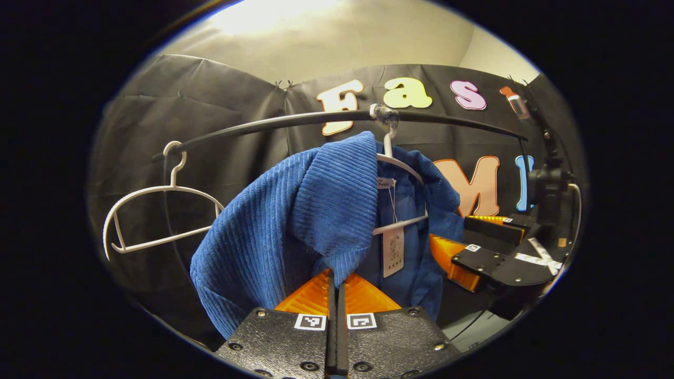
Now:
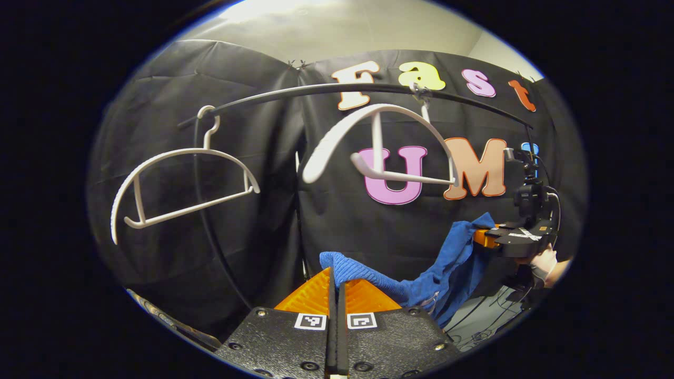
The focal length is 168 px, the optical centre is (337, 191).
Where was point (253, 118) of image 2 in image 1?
[237, 143]
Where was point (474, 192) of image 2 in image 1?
[465, 216]
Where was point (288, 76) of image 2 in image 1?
[274, 98]
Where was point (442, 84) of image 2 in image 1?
[429, 100]
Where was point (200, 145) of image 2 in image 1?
[168, 182]
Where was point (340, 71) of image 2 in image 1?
[325, 92]
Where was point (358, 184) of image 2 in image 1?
hidden
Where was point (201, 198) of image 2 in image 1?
[172, 231]
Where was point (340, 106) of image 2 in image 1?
[324, 131]
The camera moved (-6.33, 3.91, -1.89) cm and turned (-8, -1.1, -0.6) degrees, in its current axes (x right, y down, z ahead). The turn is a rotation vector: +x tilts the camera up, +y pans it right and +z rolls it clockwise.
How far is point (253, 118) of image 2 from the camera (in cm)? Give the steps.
In image 1: (237, 143)
Lens distortion: too large to triangulate
Depth ~ 58.8 cm
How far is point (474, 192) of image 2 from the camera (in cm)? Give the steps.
In image 1: (465, 216)
Lens distortion: too large to triangulate
Depth ~ 54.3 cm
